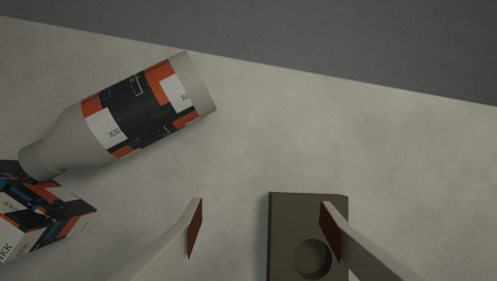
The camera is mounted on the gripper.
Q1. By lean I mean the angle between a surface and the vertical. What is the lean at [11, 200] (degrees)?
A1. ~0°.

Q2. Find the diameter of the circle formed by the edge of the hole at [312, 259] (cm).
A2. ~3.3 cm.

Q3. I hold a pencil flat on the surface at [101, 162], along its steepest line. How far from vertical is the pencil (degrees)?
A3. ~20°.

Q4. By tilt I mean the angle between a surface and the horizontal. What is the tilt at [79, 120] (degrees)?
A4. ~9°.

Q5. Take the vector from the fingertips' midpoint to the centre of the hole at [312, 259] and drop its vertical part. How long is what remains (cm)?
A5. ~6.7 cm.

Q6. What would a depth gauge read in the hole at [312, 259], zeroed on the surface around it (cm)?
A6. ~1.4 cm.

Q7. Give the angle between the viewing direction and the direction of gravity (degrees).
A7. ~7°.

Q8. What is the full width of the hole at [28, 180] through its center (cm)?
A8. ~1.2 cm.

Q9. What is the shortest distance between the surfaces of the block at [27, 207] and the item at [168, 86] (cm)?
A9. ~0.6 cm.

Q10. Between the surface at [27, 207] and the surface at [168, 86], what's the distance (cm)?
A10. ~11.9 cm.

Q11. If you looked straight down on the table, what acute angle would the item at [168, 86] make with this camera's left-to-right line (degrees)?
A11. ~29°.

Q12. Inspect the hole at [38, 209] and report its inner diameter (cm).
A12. ~1.0 cm.

